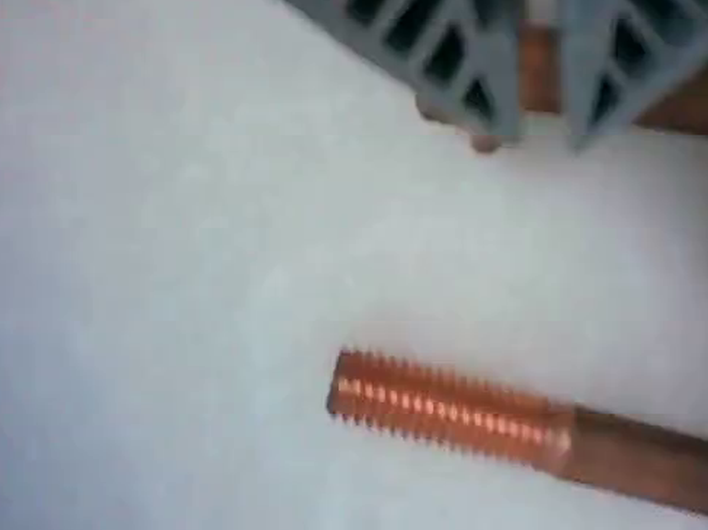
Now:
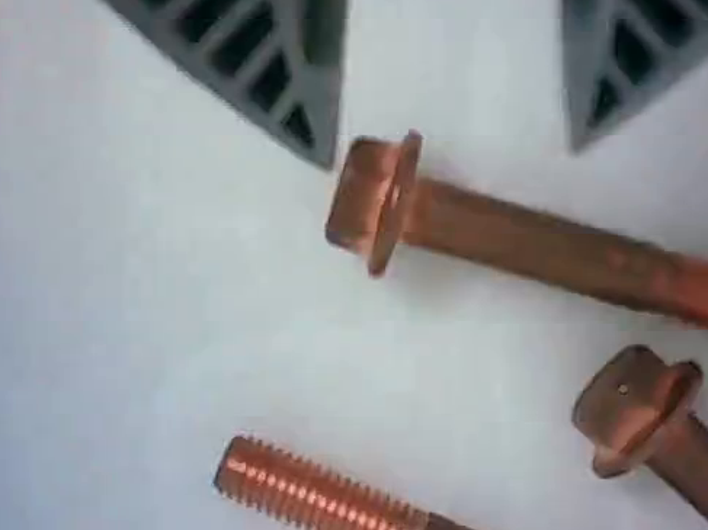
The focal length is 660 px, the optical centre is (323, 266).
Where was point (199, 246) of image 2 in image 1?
[123, 330]
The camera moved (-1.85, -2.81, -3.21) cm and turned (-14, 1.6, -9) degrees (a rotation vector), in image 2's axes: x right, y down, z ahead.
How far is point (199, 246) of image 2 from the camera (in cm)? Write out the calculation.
In image 1: (123, 330)
Lens distortion: small
Without the rotation = (123, 330) rotated by (14, -1.6, 9) degrees = (105, 134)
Shift in y = 134 − 246 = -112 px
Pixels from centre = 134 − 266 = -132 px
Depth = (focal length × move down − pixels from centre × move ahead) ÷ shift = (660 × (-2.81) − (-132) × (-3.21)) ÷ (-112) = (-1854.6 − 423.72) ÷ (-112) = -2278.32 ÷ (-112) = 20.3 cm
